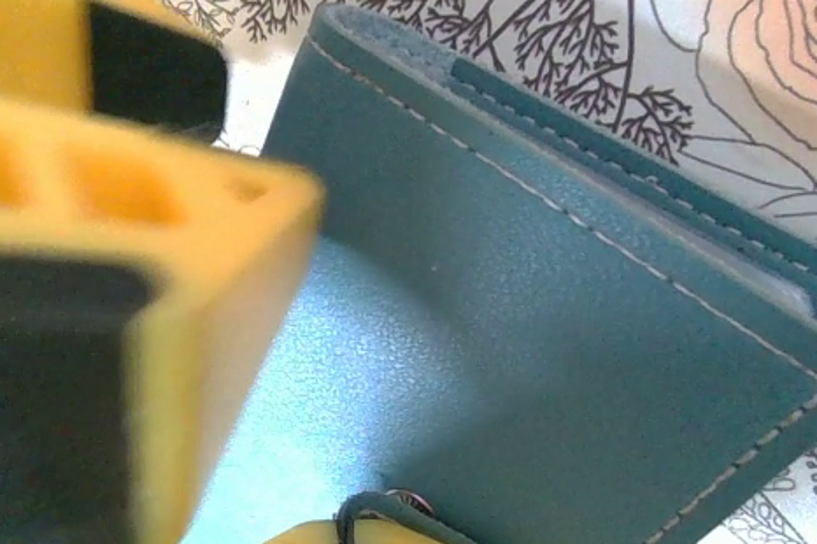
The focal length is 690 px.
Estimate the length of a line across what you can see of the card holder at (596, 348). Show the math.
Physical span ≈ 5.0 cm
Edges: (432, 504), (620, 143)
Span in pixels = √((620 − 432)² + (504 − 143)²) = 407 px
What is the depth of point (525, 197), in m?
0.070
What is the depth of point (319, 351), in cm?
9.3
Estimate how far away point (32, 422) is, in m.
0.044
